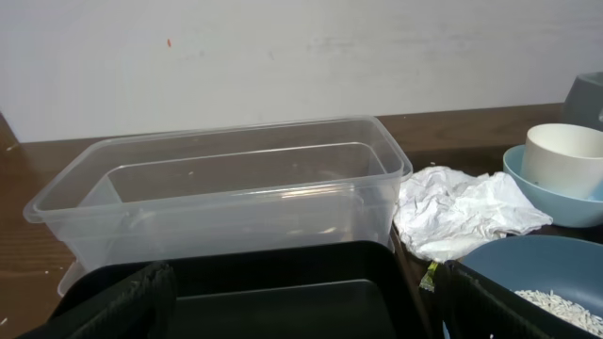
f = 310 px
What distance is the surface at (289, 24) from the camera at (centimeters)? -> Depth: 51.5 cm.
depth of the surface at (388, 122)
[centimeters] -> Looks like 57.7 cm.
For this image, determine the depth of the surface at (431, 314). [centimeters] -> Somewhere near 24.6 cm.
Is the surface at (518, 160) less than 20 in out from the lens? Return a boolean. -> true
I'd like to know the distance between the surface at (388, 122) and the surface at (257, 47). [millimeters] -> Best guess: 275 mm.
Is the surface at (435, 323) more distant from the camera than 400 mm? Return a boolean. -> false
